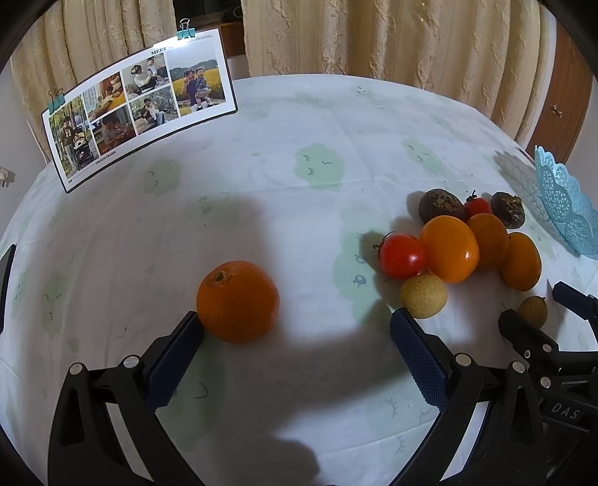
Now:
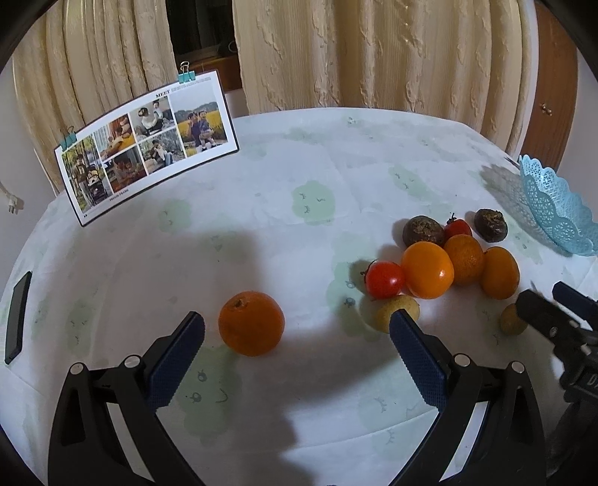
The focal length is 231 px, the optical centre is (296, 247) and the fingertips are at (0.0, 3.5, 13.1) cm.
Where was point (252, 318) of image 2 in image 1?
[237, 297]
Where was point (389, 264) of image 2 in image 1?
[408, 238]
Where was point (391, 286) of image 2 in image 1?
[411, 264]
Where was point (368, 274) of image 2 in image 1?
[383, 248]
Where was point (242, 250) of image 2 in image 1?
[234, 213]
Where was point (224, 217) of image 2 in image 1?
[217, 177]
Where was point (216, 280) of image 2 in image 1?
[201, 247]
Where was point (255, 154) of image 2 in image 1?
[256, 115]
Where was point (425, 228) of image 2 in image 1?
[445, 202]
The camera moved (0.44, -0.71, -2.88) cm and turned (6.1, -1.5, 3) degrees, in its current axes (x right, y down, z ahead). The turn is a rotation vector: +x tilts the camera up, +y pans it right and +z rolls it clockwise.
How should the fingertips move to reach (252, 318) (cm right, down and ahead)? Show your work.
Same point in image 1: (237, 297)
Lens distortion: small
With the camera's turn undone = (237, 297) rotated by (-6.1, 1.5, -3) degrees = (245, 326)
Parallax in y = 326 - 318 = 8 px, too small to triangulate
Estimated depth ≈ 11.7 cm
Right of the camera ≈ -2.3 cm
Down from the camera ≈ 3.8 cm
From the fingertips = (right, down, depth) - fingertips = (-2.3, 3.8, 11.7) - (0.0, 3.5, 13.1) = (-2.3, 0.3, -1.4) cm
Between the fingers? maybe
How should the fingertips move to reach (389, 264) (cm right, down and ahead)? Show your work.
Same point in image 1: (408, 238)
Lens distortion: too large to triangulate
Estimated depth ≈ 14.4 cm
Right of the camera ≈ 6.2 cm
Down from the camera ≈ 1.2 cm
From the fingertips = (right, down, depth) - fingertips = (6.2, 1.2, 14.4) - (0.0, 3.5, 13.1) = (6.2, -2.3, 1.3) cm
Between the fingers? no
